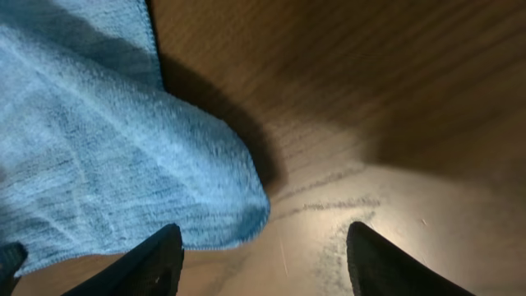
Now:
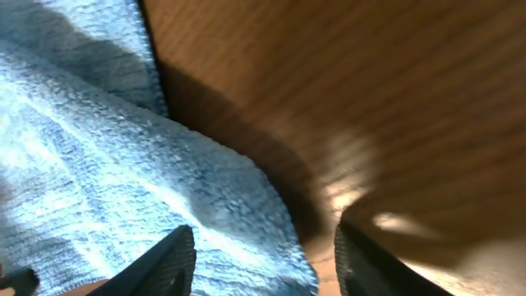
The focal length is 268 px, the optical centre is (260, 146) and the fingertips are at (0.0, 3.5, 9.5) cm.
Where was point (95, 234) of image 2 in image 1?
[87, 206]
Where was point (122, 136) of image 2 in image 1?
[133, 102]
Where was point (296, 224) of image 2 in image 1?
[255, 161]
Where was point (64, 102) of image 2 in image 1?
[89, 78]
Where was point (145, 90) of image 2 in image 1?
[149, 74]
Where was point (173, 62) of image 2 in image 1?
[171, 55]
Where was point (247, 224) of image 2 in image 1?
[222, 160]
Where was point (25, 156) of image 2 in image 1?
[23, 141]
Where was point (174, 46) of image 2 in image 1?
[173, 44]
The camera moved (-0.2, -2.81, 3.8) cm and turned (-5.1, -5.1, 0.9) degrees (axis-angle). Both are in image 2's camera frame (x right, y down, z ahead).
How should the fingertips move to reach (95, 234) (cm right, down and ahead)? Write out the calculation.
Same point in image 1: (87, 206)
Lens distortion: small
Without the rotation = (87, 206) rotated by (5.1, 5.1, -0.9) degrees = (122, 181)
Shift in y = 181 − 234 = -53 px
Pixels from centre = 181 − 146 = 35 px
Depth = (focal length × move down − pixels from centre × move ahead) / shift = (268 × (-2.81) − 35 × 3.8) / (-53) = (-753.08 − 133) / (-53) = -886.08 / (-53) = 16.7 cm
Right of the camera = (x − centre x) × depth / focal length = (95 − 260) × 16.7 / 268 = -10.3 cm
Down from the camera = (y − centre y) × depth / focal length = (234 − 146) × 16.7 / 268 = 5.5 cm
Offset = (right, down, depth) − fingertips = (-10.3, 5.5, 16.7) − (0.0, 3.5, 9.5) = (-10.3, 2.0, 7.2) cm
Would closing now pinch that exact spot? no
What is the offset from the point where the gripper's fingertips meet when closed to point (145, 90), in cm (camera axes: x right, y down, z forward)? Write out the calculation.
Same point in image 1: (149, 74)
Lens distortion: small
Without the rotation = (149, 74) rotated by (5.1, 5.1, -0.9) degrees = (172, 52)
Shift in y = 52 − 90 = -38 px
Pixels from centre = 52 − 146 = -94 px
Depth = (focal length × move down − pixels from centre × move ahead) / shift = (268 × (-2.81) − (-94) × 3.8) / (-38) = (-753.08 − (-357.2)) / (-38) = -395.88 / (-38) = 10.4 cm
Right of the camera = (x − centre x) × depth / focal length = (145 − 260) × 10.4 / 268 = -4.5 cm
Down from the camera = (y − centre y) × depth / focal length = (90 − 146) × 10.4 / 268 = -2.2 cm
Offset = (right, down, depth) − fingertips = (-4.5, -2.2, 10.4) − (0.0, 3.5, 9.5) = (-4.5, -5.7, 0.9) cm
Would closing now pinch that exact spot? no
